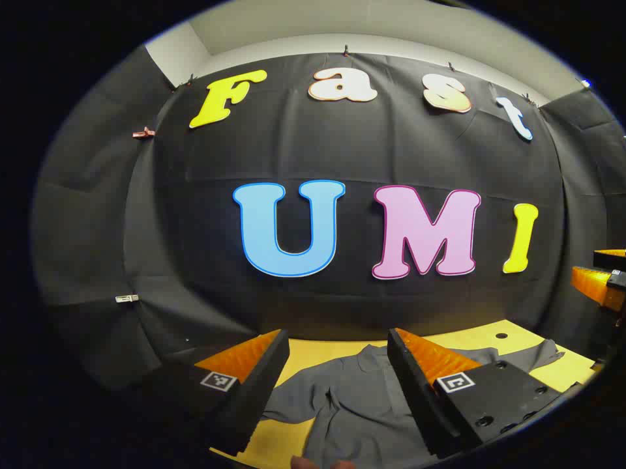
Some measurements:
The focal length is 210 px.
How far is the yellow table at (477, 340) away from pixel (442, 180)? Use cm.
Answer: 66.2
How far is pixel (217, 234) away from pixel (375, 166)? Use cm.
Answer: 54.8
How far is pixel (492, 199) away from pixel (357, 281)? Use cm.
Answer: 55.9
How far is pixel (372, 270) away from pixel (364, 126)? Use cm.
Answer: 50.8
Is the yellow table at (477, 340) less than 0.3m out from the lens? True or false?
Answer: false
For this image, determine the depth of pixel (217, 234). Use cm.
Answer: 63.9
